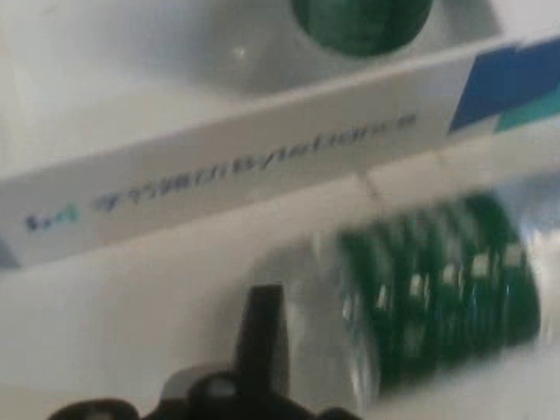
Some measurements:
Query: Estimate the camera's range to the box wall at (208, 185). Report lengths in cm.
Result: roughly 37.0 centimeters
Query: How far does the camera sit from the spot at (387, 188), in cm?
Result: roughly 40.7 centimeters
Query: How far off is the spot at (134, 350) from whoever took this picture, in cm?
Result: roughly 37.8 centimeters
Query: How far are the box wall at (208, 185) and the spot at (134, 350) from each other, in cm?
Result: roughly 7.1 centimeters
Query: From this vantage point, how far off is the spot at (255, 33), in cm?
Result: roughly 42.8 centimeters
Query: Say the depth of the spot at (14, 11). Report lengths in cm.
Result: roughly 42.9 centimeters
